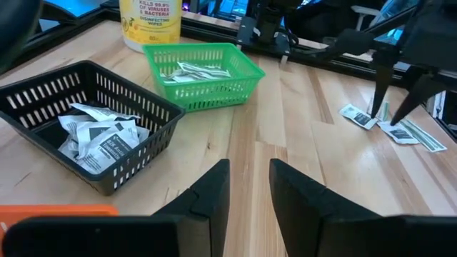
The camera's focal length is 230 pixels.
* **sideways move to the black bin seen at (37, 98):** left: 22.3 centimeters
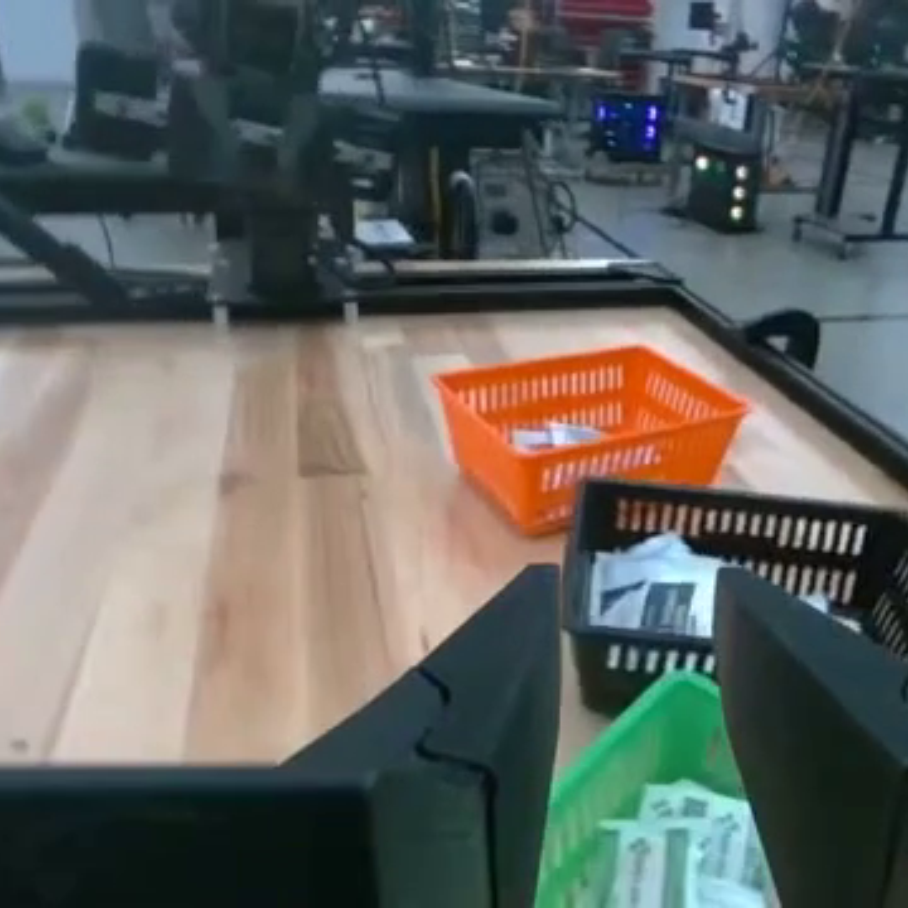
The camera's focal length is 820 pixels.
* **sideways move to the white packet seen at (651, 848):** right: 1.4 centimeters
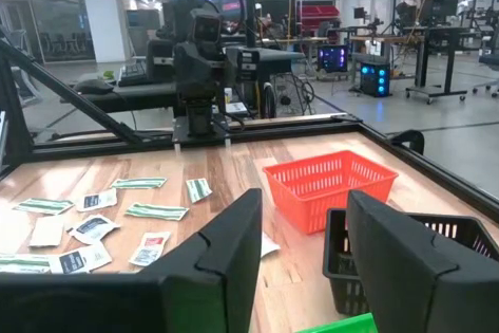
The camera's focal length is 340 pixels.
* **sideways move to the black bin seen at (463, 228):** right: 18.5 centimeters
